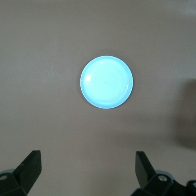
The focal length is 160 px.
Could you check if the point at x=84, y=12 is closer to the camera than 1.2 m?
Yes.
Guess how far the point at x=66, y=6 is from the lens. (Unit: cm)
57.6 cm.
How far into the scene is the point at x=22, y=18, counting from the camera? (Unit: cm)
58.2 cm.
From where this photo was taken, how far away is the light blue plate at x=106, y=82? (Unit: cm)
57.9 cm.
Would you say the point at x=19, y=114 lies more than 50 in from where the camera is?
No.
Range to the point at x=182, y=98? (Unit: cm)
57.9 cm.
